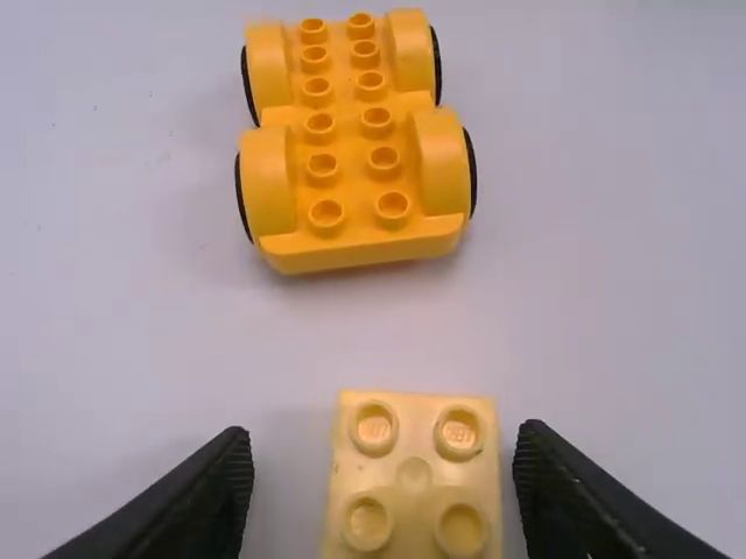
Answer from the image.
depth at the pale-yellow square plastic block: 3 in.
